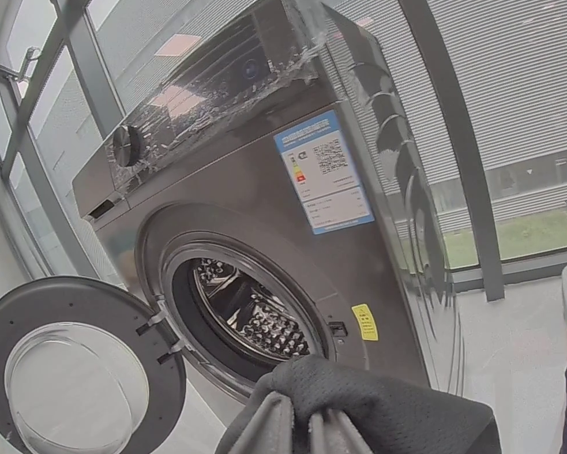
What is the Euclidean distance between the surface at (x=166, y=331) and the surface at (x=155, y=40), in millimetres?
1315 millimetres
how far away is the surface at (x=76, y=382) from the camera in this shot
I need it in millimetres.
475 millimetres
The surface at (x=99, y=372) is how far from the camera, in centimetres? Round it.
49 centimetres
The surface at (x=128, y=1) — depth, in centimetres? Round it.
119 centimetres
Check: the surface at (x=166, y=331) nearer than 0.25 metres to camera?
No
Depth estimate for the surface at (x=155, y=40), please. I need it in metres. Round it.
1.22 metres
